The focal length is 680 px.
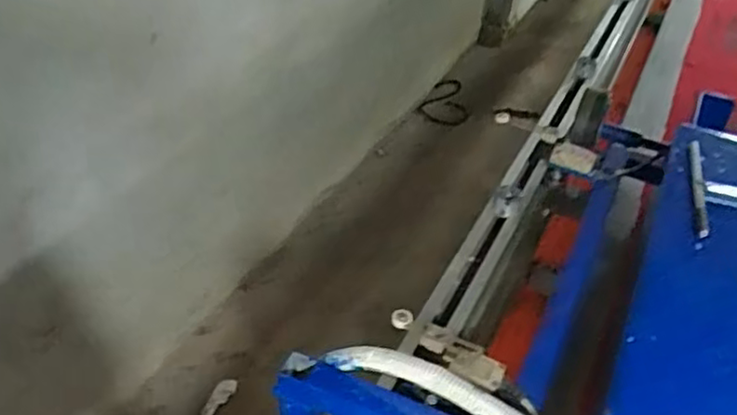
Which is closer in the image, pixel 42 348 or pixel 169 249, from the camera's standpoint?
pixel 42 348

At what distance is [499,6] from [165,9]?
1.521m

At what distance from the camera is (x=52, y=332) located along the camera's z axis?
1.201 metres

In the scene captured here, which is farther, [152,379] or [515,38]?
[515,38]

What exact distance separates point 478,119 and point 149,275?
118.1 cm

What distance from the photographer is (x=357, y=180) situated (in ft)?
6.833

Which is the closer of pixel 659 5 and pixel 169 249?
pixel 169 249

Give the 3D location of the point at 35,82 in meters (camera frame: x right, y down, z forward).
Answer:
(-0.529, -0.199, 1.086)

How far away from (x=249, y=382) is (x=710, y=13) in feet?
4.248

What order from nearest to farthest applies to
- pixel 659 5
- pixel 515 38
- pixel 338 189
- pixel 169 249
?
pixel 169 249
pixel 659 5
pixel 338 189
pixel 515 38

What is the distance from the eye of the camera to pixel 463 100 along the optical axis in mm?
2381

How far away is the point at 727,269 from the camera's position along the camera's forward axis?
2.095ft

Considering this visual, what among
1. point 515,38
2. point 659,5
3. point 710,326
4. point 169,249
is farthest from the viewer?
point 515,38

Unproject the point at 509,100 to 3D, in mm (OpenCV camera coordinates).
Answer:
(457, -345, 2215)

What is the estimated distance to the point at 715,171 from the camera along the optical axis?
0.746 metres

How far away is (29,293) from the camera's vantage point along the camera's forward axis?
1121 millimetres

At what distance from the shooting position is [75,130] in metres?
1.152

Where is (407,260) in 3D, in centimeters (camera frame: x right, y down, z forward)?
(9.6, 13.1, 170.4)

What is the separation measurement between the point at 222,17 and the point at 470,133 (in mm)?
1082

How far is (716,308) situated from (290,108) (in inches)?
40.53

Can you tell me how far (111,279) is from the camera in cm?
129.9

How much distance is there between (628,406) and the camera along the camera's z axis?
0.515m

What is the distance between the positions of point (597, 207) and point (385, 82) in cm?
113.2
